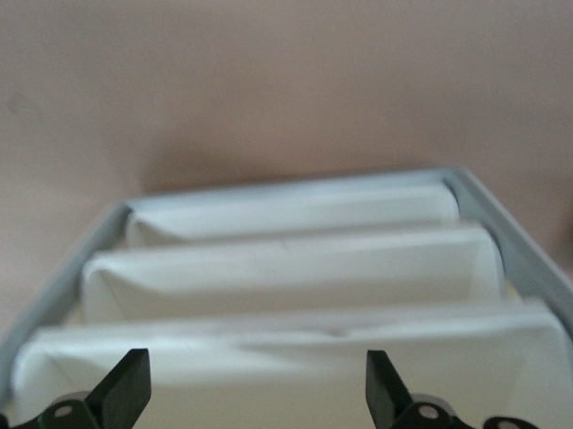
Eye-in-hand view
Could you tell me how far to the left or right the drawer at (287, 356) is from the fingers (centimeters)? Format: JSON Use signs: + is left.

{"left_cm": -1.3}

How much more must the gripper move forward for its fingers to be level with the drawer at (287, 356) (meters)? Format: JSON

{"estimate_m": 0.014}

